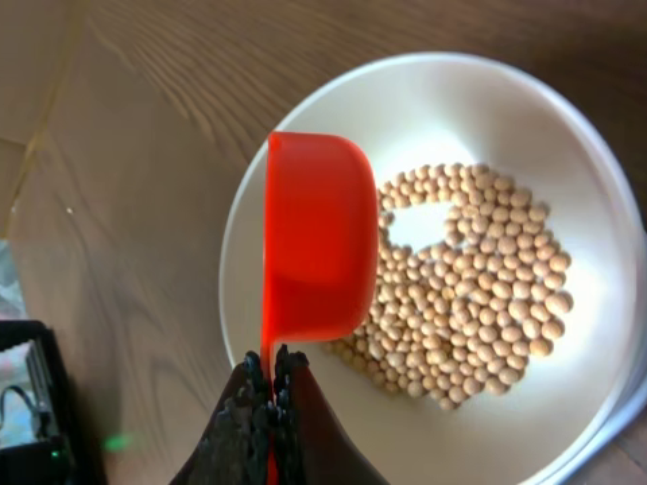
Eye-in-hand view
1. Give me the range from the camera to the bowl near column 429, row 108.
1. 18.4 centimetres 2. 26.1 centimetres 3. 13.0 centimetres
1
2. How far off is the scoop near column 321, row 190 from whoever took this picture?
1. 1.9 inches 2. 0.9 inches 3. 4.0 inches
3
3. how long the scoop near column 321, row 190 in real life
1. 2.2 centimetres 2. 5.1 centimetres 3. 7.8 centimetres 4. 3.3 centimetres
2
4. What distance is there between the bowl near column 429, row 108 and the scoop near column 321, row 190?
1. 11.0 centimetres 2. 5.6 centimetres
1
